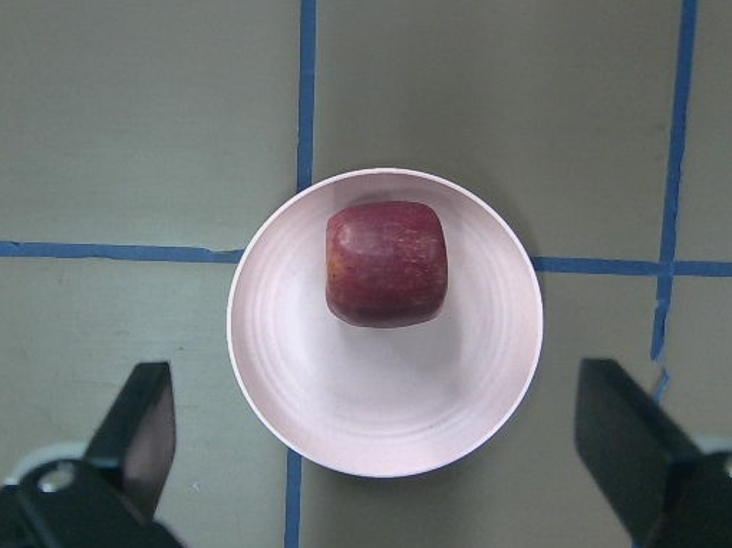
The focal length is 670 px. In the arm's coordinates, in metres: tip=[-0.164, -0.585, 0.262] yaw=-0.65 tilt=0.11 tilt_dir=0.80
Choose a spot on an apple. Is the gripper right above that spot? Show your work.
Apple: pixel (385, 247)
Where the gripper would land: (350, 250)
Offset right in the image ≈ 0.019 m
Offset up in the image ≈ 0.002 m
Image right, in the arm's axes = (cos(yaw), sin(yaw)) = (cos(-0.65), sin(-0.65)) = (0.796, -0.605)
Image up, in the arm's axes = (-sin(yaw), cos(yaw)) = (0.605, 0.796)
Move = offset right × image right + offset up × image up = 0.019 × (0.796, -0.605) + 0.002 × (0.605, 0.796) = (0.016, -0.010) m
Goal = tip + move = (-0.164, -0.585) + (0.016, -0.010) = (-0.148, -0.595) m
Distance to move = √(0.016² + (-0.010)²) = 0.019 m
Lined up (within 0.02 m)? 0.019 < 0.02, so yes
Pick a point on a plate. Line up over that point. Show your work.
Plate: pixel (368, 402)
Where the gripper would land: (350, 250)
Offset right in the image ≈ 0.013 m
Offset up in the image ≈ -0.113 m
Image right, in the arm's axes = (cos(yaw), sin(yaw)) = (cos(-0.65), sin(-0.65)) = (0.796, -0.605)
Image up, in the arm's axes = (-sin(yaw), cos(yaw)) = (0.605, 0.796)
Move = offset right × image right + offset up × image up = 0.013 × (0.796, -0.605) + (-0.113) × (0.605, 0.796) = (-0.058, -0.098) m
Goal = tip + move = (-0.164, -0.585) + (-0.058, -0.098) = (-0.222, -0.683) m
Distance to move = √((-0.058)² + (-0.098)²) = 0.114 m
Lined up to begin with (within 0.02 m)? 0.114 ≥ 0.02, so no
